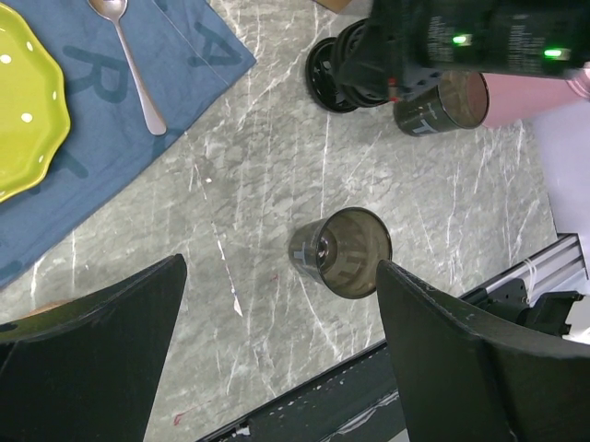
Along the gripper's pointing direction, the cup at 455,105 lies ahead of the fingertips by 30.2cm.
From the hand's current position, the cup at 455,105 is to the right.
